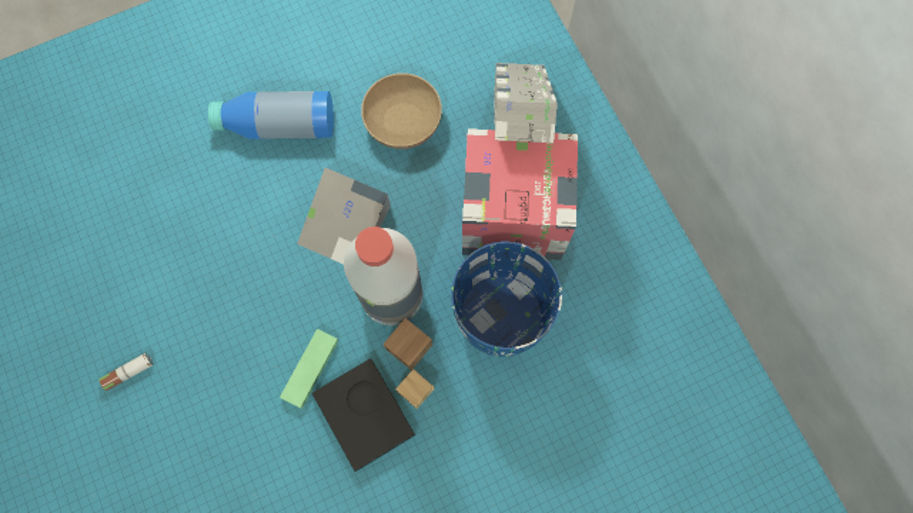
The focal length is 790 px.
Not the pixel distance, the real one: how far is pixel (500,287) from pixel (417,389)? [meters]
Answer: roughly 0.13 m
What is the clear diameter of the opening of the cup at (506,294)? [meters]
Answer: roughly 0.10 m
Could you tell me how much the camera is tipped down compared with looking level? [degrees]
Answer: roughly 74°
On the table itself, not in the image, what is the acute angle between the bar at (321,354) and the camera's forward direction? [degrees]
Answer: roughly 27°
